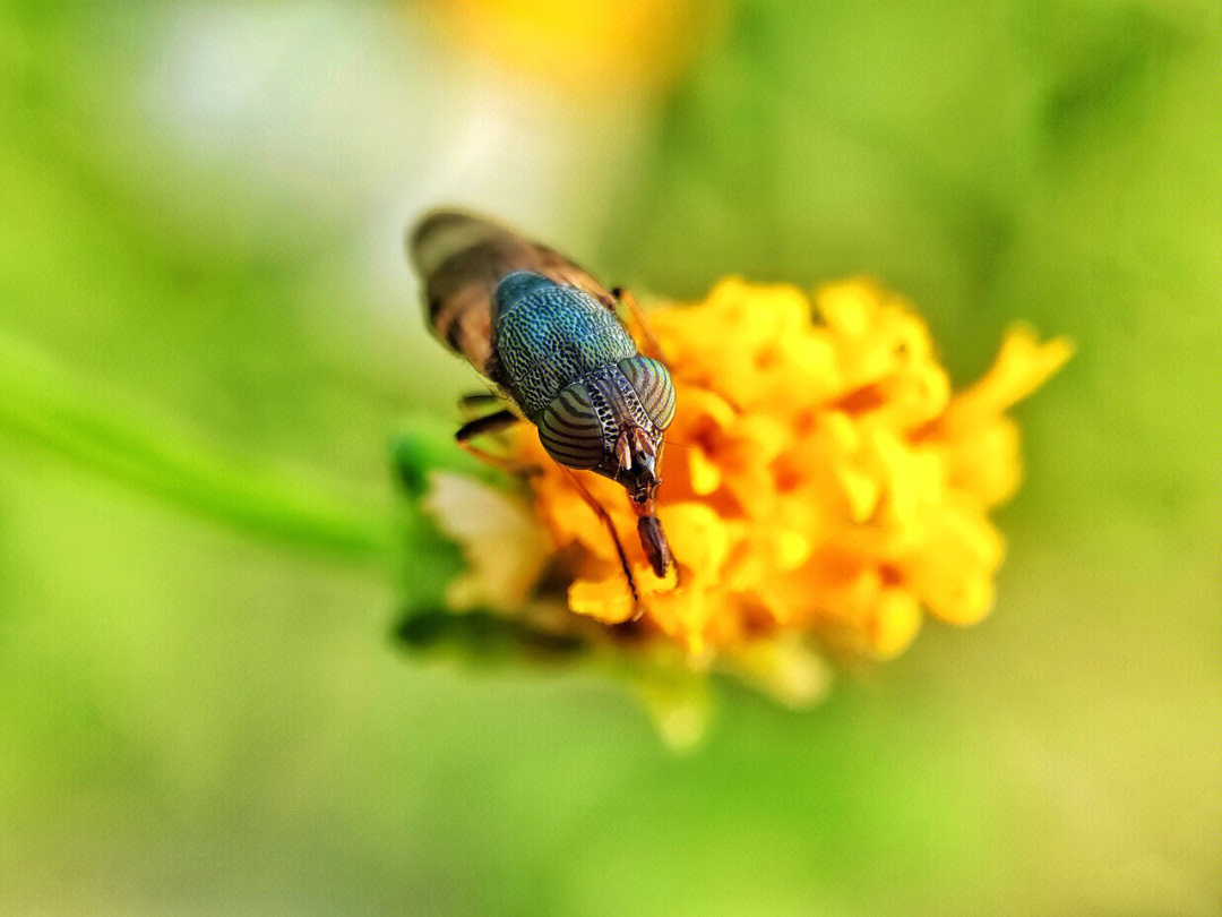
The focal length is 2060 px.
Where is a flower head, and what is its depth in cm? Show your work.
Pixel: (750, 508)
Edges: (403, 636), (1068, 352)
Apparent span = √((1068 − 403)² + (636 − 352)²) = 723 px
Real span ≈ 1.2 cm
Depth = focal length × real span / apparent span = 2060 × 1.2 / 723 = 3.4 cm
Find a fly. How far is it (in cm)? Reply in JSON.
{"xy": [551, 361], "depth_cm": 3.1}
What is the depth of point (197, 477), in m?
0.035
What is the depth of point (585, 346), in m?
0.031
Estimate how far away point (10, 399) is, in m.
0.034
